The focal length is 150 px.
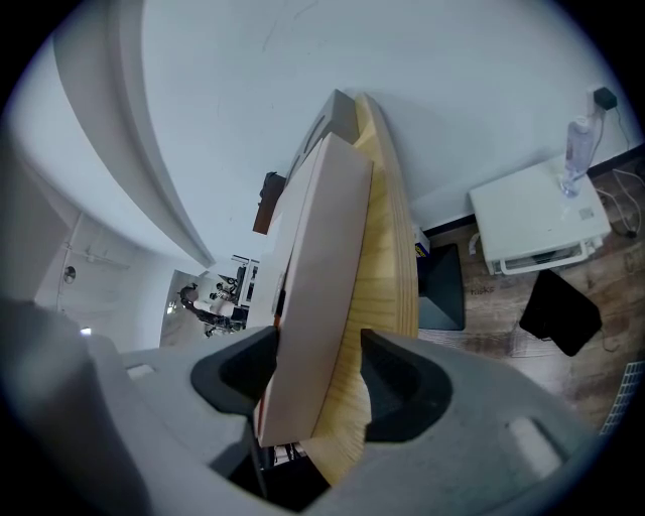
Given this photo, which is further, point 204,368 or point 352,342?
point 352,342

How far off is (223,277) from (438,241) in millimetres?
3834

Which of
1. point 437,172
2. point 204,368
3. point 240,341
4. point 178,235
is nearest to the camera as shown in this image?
point 204,368

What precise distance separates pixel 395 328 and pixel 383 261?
48 millimetres

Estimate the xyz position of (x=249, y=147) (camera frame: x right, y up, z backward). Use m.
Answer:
(-0.221, 0.341, -0.394)

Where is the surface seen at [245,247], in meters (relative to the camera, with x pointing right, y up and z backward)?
(-0.753, 0.085, -1.449)

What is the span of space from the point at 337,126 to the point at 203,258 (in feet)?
8.942

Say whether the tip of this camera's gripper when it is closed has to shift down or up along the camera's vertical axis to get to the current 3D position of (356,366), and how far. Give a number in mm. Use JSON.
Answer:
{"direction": "down", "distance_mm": 31}

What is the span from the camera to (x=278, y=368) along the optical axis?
9.1cm

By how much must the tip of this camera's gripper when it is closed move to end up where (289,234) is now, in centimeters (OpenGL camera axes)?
(-1.7, 7.0, -1.1)

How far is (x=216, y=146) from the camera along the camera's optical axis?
383 millimetres

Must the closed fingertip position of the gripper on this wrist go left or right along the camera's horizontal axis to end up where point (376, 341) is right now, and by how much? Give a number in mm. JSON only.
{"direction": "right", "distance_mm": 36}

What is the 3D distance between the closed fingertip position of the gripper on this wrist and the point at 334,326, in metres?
0.022

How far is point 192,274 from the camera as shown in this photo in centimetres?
285.4

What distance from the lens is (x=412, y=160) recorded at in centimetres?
34.5

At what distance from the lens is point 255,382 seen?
0.062 m

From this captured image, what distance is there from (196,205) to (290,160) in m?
0.734

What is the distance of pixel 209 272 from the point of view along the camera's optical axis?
301.5cm

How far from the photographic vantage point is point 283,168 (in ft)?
1.535

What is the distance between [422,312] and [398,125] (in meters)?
0.746

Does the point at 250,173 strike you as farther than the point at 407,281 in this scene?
Yes

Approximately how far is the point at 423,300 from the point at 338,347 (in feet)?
2.373

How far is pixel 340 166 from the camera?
11.5cm

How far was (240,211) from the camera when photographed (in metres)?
0.779

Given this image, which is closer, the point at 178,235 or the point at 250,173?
the point at 250,173

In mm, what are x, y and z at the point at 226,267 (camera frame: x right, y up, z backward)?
(-1868, -236, -2756)

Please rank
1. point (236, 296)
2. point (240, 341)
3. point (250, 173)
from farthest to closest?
1. point (236, 296)
2. point (250, 173)
3. point (240, 341)
